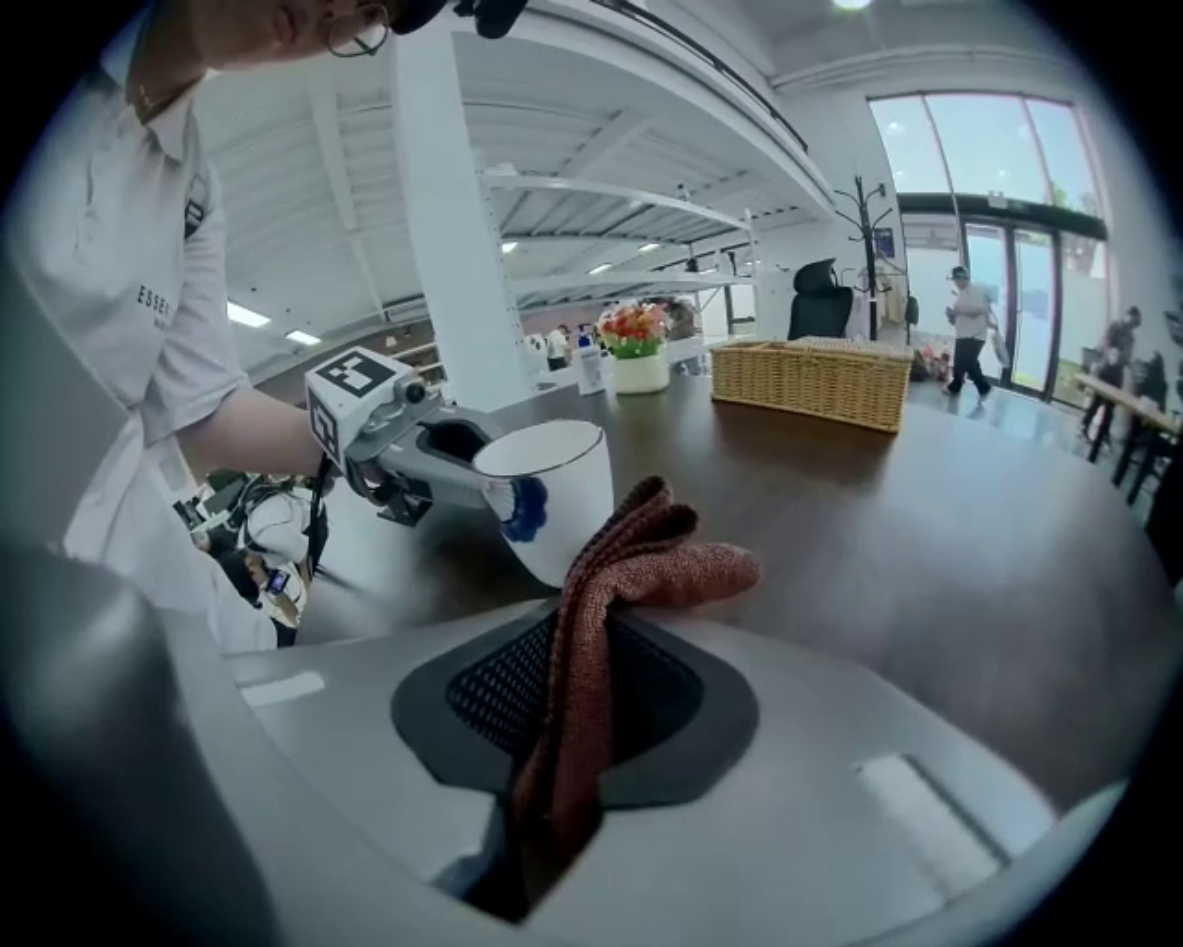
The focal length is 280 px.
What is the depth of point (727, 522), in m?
0.205
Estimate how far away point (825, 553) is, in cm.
15.2
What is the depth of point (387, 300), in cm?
366.8
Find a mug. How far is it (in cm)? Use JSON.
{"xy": [549, 492], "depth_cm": 13.8}
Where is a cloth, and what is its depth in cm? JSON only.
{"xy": [585, 648], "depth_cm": 8.8}
